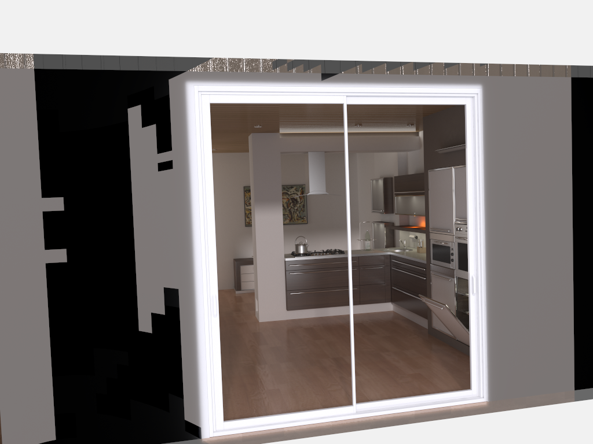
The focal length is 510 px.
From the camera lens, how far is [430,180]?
20.4ft

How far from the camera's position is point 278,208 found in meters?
7.36

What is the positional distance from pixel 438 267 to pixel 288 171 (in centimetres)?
490

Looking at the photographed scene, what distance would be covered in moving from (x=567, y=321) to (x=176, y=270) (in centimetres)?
332

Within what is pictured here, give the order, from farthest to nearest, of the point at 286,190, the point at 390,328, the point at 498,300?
1. the point at 286,190
2. the point at 390,328
3. the point at 498,300

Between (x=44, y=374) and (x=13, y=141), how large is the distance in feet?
5.31

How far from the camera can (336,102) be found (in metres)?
3.96

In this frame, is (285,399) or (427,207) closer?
(285,399)

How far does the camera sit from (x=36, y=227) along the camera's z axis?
11.5 feet

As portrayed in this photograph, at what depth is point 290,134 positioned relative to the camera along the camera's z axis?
291 inches

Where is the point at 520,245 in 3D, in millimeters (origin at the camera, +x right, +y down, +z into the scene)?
(1876, 197, 4304)

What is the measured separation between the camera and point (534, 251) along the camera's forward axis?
4.33 metres

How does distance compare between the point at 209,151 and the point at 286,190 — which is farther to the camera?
the point at 286,190

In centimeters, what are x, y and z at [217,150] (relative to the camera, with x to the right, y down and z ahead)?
(-147, -133, 958)

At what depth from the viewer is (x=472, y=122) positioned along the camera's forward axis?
13.9 feet

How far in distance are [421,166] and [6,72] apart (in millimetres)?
5764

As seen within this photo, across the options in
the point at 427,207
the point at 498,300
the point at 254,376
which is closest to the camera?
the point at 498,300

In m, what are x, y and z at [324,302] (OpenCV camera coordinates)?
(0.41, 1.18, 7.48)

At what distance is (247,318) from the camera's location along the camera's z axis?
25.1 ft

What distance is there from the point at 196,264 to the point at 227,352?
249 cm

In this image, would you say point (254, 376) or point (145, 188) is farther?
point (254, 376)

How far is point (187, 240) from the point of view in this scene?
147 inches

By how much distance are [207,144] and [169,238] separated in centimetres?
74
